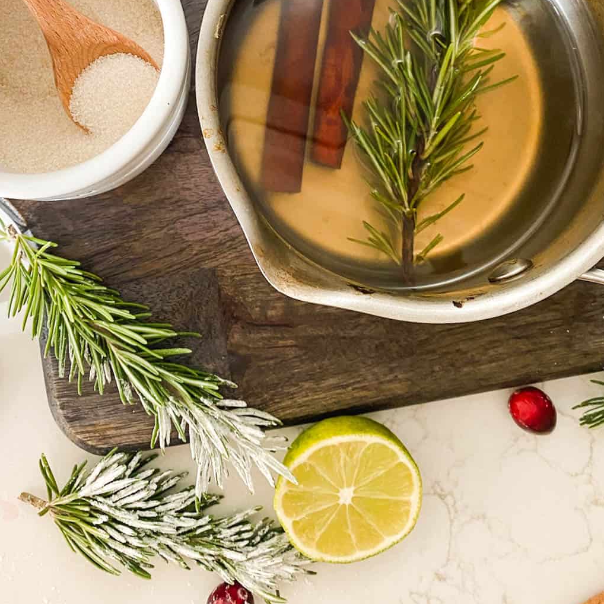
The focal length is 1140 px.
Q: The fresh rosemary sprig @ (429,82) — depth (cm)? Use a full sentence.
A: As far as I can tell, the fresh rosemary sprig @ (429,82) is 37.8 cm from the camera.
Q: Is the lime half in excess of 26 cm from the lens?
A: Yes
Q: Kindly provide the distance between the cinnamon stick @ (293,86) and the fresh rosemary sprig @ (429,82). Measure in cm. Use a full sentence.
A: The vector from the cinnamon stick @ (293,86) to the fresh rosemary sprig @ (429,82) has a length of 4.5 cm.
Q: In this image, is the cinnamon stick @ (293,86) over 20 cm away from the camera?
A: Yes
